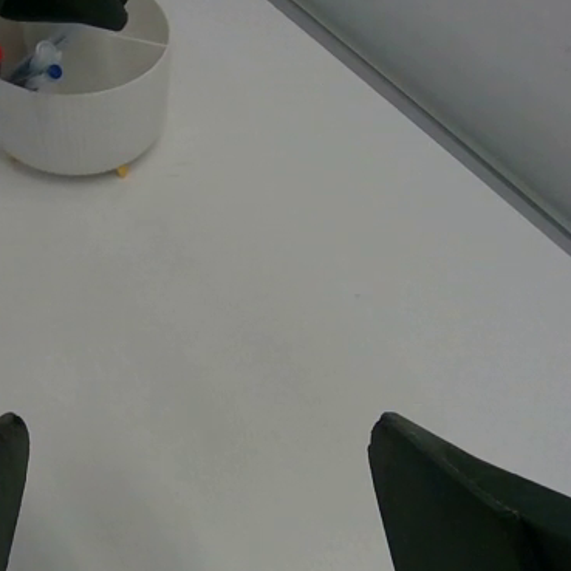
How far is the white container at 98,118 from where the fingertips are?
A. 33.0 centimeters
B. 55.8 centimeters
A.

